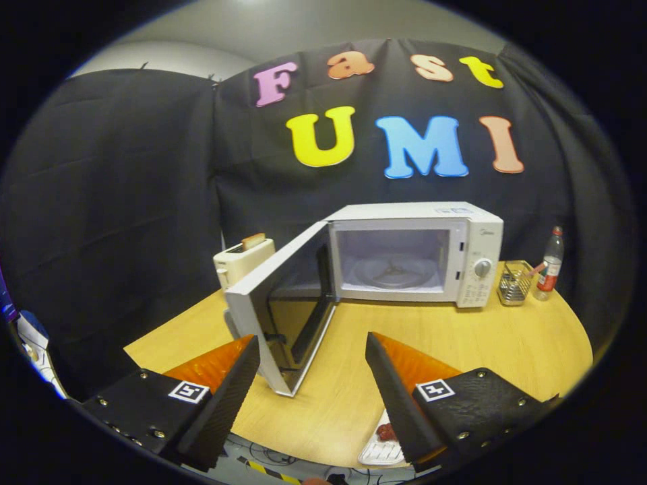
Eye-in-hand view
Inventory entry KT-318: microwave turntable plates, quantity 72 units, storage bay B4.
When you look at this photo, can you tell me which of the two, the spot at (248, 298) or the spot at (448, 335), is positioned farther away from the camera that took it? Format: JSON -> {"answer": "spot at (448, 335)"}
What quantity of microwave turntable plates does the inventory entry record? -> 72 units
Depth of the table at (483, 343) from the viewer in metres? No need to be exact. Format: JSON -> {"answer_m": 0.30}
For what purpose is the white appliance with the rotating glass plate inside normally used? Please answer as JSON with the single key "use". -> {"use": "heating or cooking food"}
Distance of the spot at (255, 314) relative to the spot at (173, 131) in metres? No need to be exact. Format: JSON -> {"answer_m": 1.10}
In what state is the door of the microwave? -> The microwave door is open.
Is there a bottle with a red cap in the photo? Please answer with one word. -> Yes
